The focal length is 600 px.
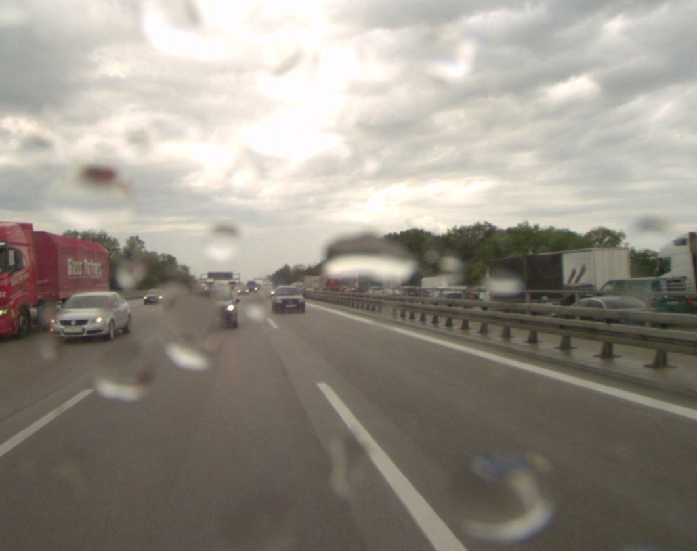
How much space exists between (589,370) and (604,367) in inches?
16.0

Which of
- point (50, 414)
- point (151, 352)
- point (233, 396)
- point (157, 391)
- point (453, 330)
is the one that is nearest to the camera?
point (50, 414)

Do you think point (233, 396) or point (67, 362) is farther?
point (67, 362)

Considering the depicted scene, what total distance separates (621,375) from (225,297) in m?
15.4

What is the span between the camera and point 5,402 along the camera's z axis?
316 inches

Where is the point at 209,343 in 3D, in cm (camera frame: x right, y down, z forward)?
(-408, 190, 1638)

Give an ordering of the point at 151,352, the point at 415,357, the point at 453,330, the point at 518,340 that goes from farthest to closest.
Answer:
1. the point at 453,330
2. the point at 518,340
3. the point at 151,352
4. the point at 415,357

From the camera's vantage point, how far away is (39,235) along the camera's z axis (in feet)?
70.1

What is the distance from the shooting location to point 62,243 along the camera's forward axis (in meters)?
22.4

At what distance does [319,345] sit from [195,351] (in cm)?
337

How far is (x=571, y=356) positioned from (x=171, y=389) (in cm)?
763

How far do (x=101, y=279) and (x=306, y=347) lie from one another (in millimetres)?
16983

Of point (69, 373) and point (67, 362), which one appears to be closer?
point (69, 373)

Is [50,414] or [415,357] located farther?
[415,357]

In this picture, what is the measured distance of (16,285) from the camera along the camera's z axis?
17088mm

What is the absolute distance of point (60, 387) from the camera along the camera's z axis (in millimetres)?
9414

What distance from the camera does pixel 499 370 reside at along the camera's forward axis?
11.4 m

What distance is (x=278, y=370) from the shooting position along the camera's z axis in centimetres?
1132

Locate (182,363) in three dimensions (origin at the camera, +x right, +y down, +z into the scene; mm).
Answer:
(-3678, 1889, 12378)

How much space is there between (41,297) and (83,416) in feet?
52.6

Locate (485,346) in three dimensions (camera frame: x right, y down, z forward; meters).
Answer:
(3.00, 1.67, 14.72)

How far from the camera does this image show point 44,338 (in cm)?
1868

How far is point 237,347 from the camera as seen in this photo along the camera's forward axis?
15.2 m
